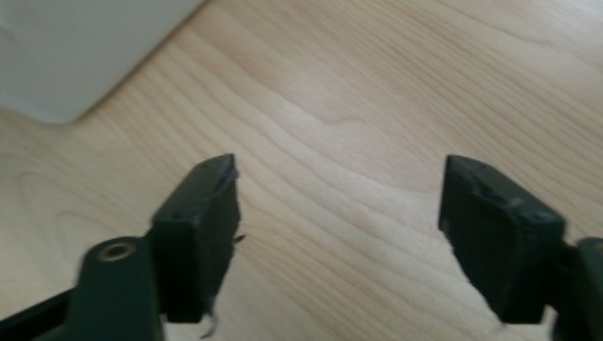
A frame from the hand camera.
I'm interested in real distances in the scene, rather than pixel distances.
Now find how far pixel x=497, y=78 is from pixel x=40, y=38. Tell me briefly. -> roughly 8.0 in
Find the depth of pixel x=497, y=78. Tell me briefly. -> About 7.0 in from the camera.
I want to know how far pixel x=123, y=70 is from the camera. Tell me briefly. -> 7.0 in.
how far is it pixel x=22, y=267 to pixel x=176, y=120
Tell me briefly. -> It's about 3.8 in.
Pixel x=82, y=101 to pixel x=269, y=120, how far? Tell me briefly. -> Somewhere around 3.5 in.
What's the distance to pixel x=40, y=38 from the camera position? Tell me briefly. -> 5.3 in or so.
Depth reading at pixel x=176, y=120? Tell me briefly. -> Pixel x=176, y=120 sits about 7.1 in away.
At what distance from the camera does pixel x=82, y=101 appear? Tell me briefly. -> Around 6.7 in.
